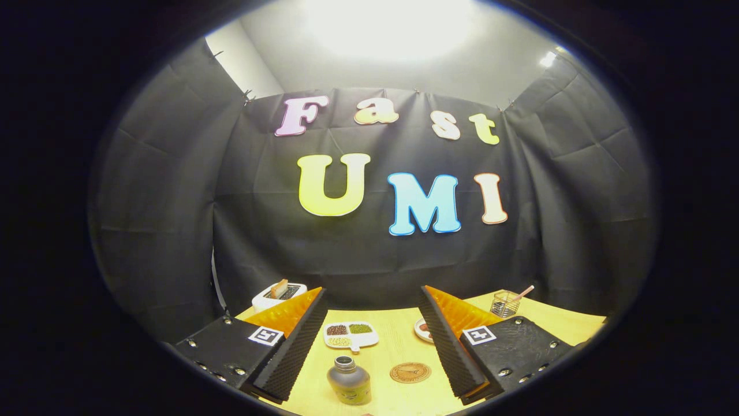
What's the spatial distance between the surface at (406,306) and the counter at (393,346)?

35.2cm

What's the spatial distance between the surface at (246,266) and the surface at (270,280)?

14.1cm

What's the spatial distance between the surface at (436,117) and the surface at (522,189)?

70.3cm

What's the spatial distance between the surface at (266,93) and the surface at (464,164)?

166.3cm

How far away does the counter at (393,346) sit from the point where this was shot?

38.5cm

